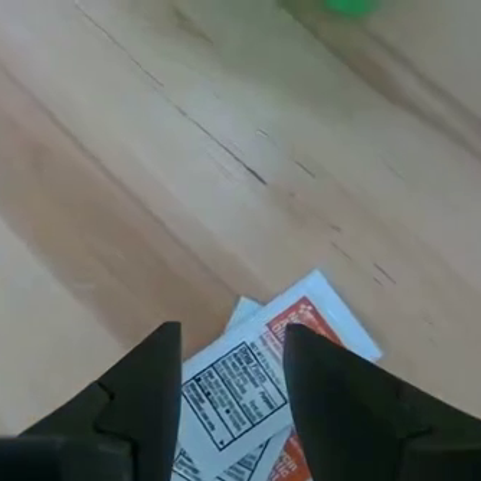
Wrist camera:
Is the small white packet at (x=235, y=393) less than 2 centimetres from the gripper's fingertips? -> No.
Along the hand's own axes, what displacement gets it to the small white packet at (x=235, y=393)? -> Right by 0.3 centimetres; down by 3.1 centimetres; forward by 2.1 centimetres.
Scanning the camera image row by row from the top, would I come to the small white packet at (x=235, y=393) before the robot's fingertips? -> No.
